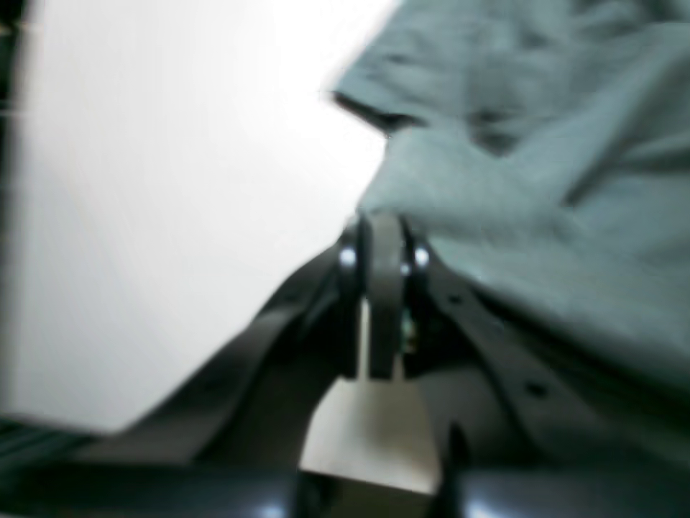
Q1. Who is nearer to the camera, pixel (x=281, y=33) or pixel (x=523, y=119)?
A1. Pixel (x=523, y=119).

Q2. Who is nearer to the camera, pixel (x=373, y=118) or the t-shirt @ (x=589, y=216)?
A2. The t-shirt @ (x=589, y=216).

Q3. Who is nearer to the camera, pixel (x=277, y=88) or pixel (x=314, y=295)?
A3. Pixel (x=314, y=295).

Q4. Give me the range from the camera to pixel (x=612, y=46).
A4. 19.2 centimetres.

Q5. What's the camera's distance to pixel (x=461, y=128)?
A5. 20.8 centimetres.

Q6. What's the length of the vector from the t-shirt @ (x=589, y=216) to pixel (x=314, y=295)?
A6. 16.7 centimetres.

Q7. How distant is pixel (x=373, y=118) from pixel (x=277, y=88)?
A7. 6.7 centimetres.

